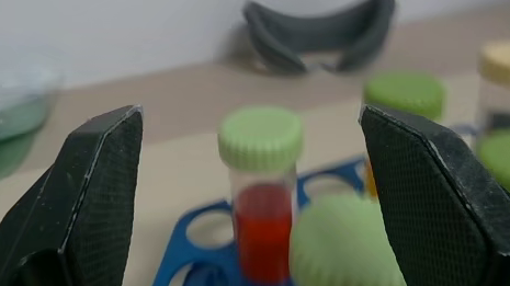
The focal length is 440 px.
What does the green cap located at (260, 138) measure across? (in metres) Tell me briefly.
Answer:
0.034 metres or so.
In this picture, how far from the camera is the green cap located at (260, 138)? (in metres) Tell me briefly.
Answer:
0.171 metres from the camera.
